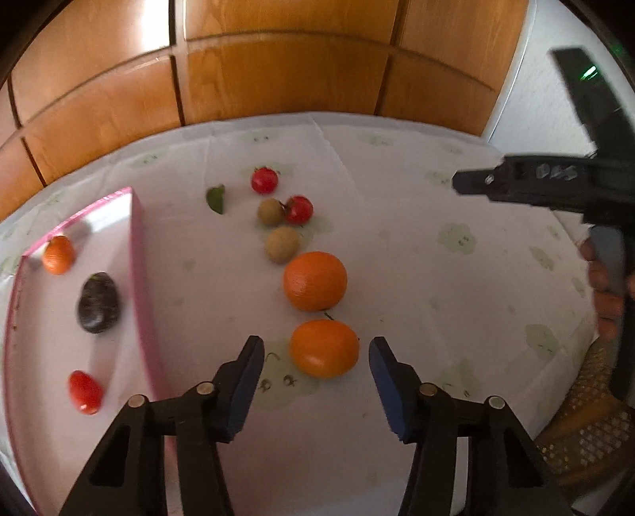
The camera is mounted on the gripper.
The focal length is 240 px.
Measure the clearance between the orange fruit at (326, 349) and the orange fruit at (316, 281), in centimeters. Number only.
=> 1.1
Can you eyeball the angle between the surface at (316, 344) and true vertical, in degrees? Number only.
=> 76
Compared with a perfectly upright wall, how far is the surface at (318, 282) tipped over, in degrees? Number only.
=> 59
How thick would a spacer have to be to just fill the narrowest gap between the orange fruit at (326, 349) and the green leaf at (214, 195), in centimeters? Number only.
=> 14.1
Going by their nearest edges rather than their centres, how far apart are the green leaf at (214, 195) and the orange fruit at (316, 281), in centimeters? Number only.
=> 10.8
